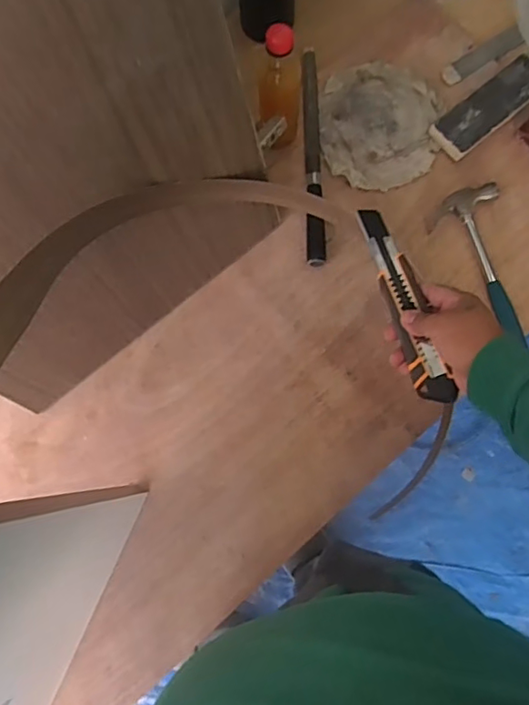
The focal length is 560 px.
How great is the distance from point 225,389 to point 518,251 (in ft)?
1.37

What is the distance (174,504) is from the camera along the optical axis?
675 mm

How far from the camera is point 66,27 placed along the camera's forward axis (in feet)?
1.32

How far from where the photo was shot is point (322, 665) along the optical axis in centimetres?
27.3

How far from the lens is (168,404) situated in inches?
27.53

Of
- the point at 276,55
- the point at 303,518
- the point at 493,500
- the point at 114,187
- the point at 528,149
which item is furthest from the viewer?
the point at 493,500

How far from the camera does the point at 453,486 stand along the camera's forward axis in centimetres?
124.5

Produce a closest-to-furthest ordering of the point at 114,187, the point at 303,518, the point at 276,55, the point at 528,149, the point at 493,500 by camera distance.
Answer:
1. the point at 114,187
2. the point at 276,55
3. the point at 303,518
4. the point at 528,149
5. the point at 493,500

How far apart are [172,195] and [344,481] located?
38.4 cm

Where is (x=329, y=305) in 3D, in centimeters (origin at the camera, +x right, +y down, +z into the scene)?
(8.4, -6.1, 72.2)

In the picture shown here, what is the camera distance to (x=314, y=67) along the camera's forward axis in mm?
790

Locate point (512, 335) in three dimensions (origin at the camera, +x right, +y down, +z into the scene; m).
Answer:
(0.301, -0.021, 0.681)

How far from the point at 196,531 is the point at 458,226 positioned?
0.51m

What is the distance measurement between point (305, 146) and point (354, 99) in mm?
93

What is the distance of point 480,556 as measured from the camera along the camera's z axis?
1.22 metres

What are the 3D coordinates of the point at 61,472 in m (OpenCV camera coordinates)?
(-0.249, 0.147, 0.684)

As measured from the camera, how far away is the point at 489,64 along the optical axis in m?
0.78

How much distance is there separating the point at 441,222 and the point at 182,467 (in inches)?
17.99

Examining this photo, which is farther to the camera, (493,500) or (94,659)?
(493,500)

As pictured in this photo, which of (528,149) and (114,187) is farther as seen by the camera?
(528,149)

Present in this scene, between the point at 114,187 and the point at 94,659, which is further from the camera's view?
the point at 94,659

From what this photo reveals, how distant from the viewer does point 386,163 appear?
0.75 meters

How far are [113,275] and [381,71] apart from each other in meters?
0.48
